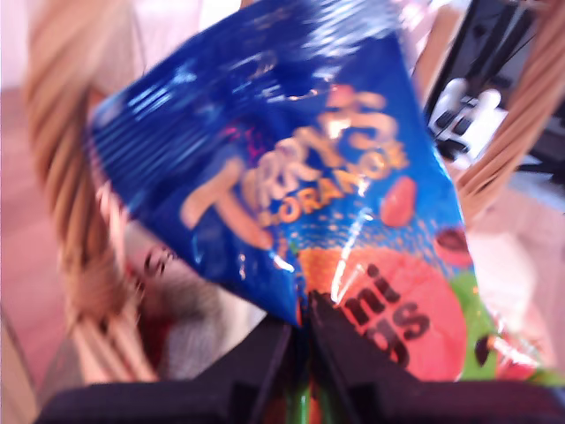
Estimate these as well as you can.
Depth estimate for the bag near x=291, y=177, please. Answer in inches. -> About 4.9 inches.
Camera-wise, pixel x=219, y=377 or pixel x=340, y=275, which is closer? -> Pixel x=219, y=377.
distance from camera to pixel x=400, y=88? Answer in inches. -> About 5.5 inches.
